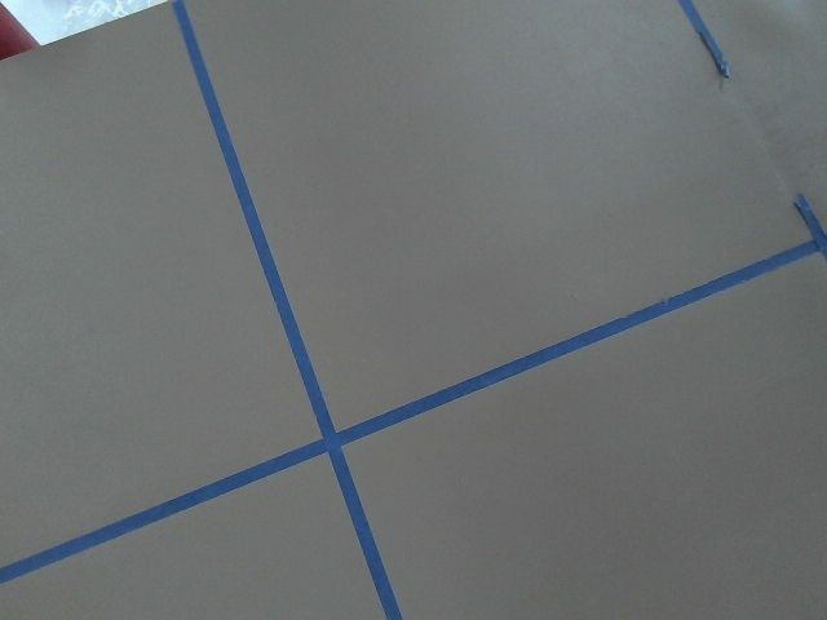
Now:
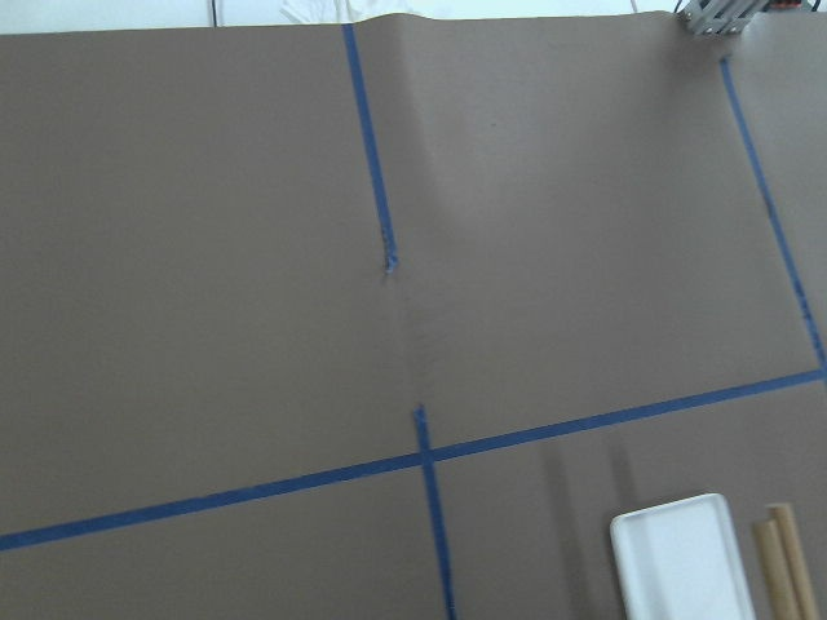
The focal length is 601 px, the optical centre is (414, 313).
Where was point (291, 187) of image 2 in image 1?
[602, 23]
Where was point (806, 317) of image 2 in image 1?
out of view
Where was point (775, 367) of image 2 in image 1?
out of view
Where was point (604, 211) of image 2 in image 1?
out of view
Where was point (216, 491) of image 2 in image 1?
[634, 311]
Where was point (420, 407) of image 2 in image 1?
[800, 197]
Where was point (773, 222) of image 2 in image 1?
out of view
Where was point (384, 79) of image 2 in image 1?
out of view
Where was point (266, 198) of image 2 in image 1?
[584, 39]
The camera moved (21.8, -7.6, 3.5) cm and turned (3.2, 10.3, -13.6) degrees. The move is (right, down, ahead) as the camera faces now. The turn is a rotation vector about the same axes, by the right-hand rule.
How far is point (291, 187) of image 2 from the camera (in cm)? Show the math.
Match in image 1: (602, 23)
Lens distortion: small
Without the rotation = (602, 23) rotated by (-3.2, -10.3, 13.6) degrees = (541, 111)
Disparity in x = 541 - 291 = 250 px
Pixels from centre = 541 - 414 = 127 px
Depth = (focal length × move right - pixels from centre × move ahead) / disparity = (601 × 21.8 - 127 × 3.5) / 250 = (13101.8 - 444.5) / 250 = 12657.3 / 250 = 50.6 cm
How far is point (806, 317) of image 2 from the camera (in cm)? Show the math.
Match in image 1: out of view, so can't triangulate
Depth by eye ≈ 58.5 cm
